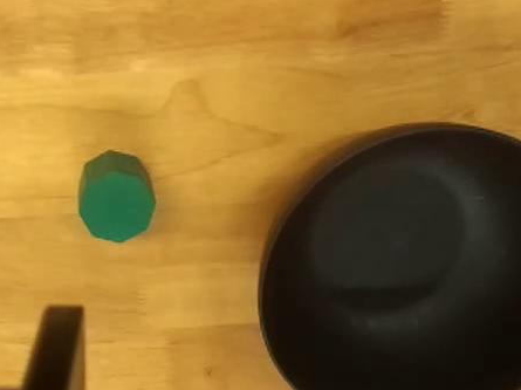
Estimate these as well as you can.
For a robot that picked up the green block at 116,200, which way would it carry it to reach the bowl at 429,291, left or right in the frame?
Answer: Right.
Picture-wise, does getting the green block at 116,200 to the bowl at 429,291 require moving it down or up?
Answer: Down.
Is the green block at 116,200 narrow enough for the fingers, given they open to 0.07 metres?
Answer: Yes.
